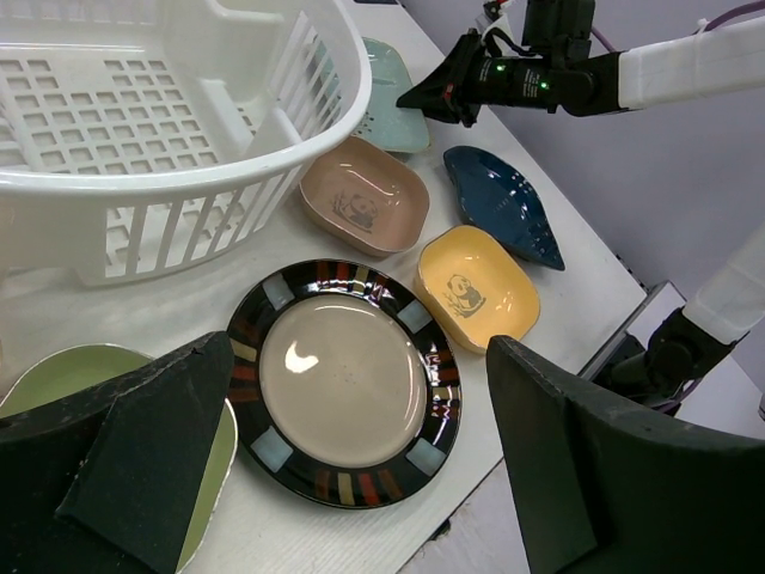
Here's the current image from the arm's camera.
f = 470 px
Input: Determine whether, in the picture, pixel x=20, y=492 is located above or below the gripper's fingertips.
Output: below
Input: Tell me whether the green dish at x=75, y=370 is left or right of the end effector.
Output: left
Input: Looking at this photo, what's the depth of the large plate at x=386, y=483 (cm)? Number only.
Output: 37.6
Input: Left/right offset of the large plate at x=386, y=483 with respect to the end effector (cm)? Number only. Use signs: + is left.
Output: -1.6
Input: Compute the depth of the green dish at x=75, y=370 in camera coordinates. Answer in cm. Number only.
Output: 31.9
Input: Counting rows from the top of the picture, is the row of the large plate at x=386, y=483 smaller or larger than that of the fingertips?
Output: larger
